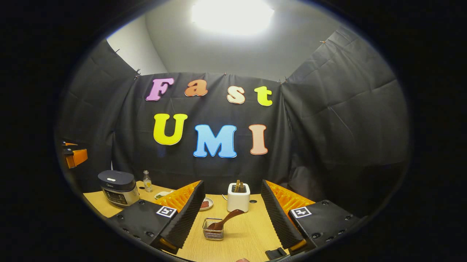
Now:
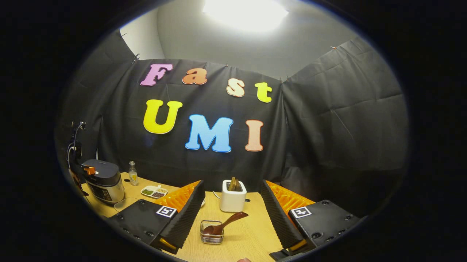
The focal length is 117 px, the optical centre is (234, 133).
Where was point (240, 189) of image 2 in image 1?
[244, 190]
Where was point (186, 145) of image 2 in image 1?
[195, 153]
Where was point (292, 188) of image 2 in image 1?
[298, 188]
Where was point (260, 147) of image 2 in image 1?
[265, 150]
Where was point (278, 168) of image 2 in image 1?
[284, 169]
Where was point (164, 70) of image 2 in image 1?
[166, 84]
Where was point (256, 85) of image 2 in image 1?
[255, 90]
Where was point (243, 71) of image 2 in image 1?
[242, 78]
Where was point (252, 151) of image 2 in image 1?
[257, 154]
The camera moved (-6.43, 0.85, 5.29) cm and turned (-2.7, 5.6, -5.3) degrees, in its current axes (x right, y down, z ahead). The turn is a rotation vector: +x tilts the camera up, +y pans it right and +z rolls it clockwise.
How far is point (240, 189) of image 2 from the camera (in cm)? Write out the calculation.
Same point in image 1: (244, 190)
Lens distortion: too large to triangulate
Estimated depth ≈ 54.1 cm
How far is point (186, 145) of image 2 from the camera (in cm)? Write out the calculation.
Same point in image 1: (195, 153)
Lens distortion: small
Without the rotation = (195, 153) rotated by (2.7, -5.6, 5.3) degrees = (181, 144)
Disparity in x = 181 − 186 = -5 px, too small to triangulate
Estimated depth ≈ 83.3 cm
